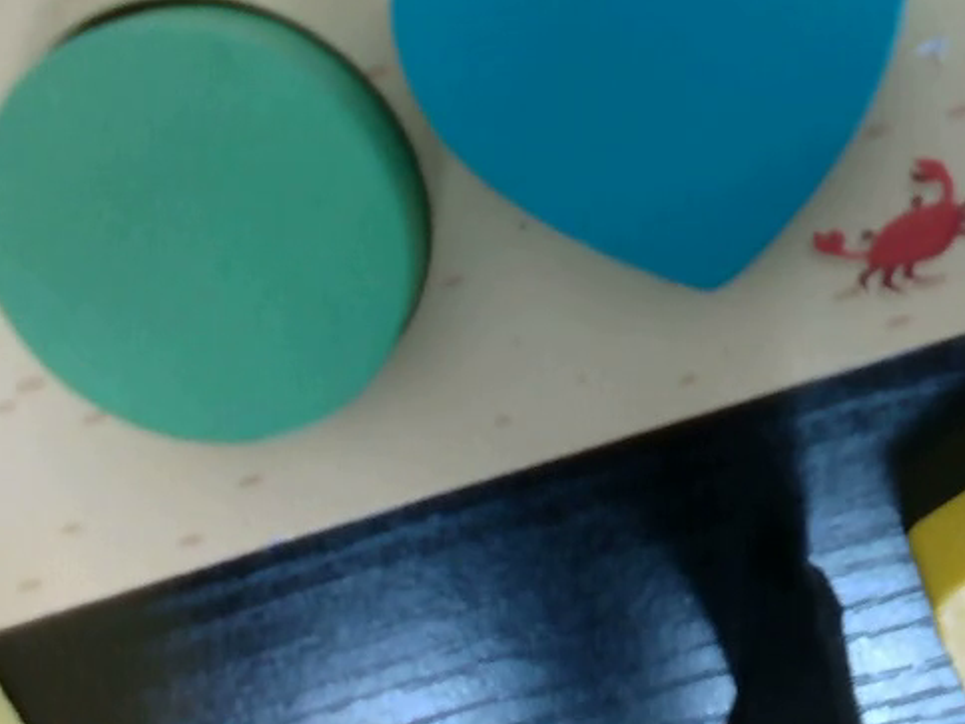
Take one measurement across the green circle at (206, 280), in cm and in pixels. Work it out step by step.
Physical span ~ 3.4 cm
Opposite edges: (206, 4), (206, 439)
Apparent span = 439 - 4 = 435 px
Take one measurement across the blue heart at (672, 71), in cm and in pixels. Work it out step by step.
Physical span ~ 3.4 cm
Opposite edges: (407, 71), (882, 71)
Apparent span = 882 - 407 = 475 px
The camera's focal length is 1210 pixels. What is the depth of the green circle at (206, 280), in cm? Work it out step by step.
Distance from the camera = focal length * physical span / apparent span = 1210 * 3.4 / 435 = 9.5 cm
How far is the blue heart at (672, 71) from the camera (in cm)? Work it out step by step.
Distance from the camera = focal length * physical span / apparent span = 1210 * 3.4 / 475 = 8.7 cm
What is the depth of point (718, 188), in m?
0.090
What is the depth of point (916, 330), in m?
0.101
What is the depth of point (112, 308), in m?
0.095
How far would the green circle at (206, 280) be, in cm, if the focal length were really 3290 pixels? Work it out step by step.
Distance from the camera = focal length * physical span / apparent span = 3290 * 3.4 / 435 = 25.7 cm
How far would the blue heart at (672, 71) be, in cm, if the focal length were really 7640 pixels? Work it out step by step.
Distance from the camera = focal length * physical span / apparent span = 7640 * 3.4 / 475 = 54.7 cm
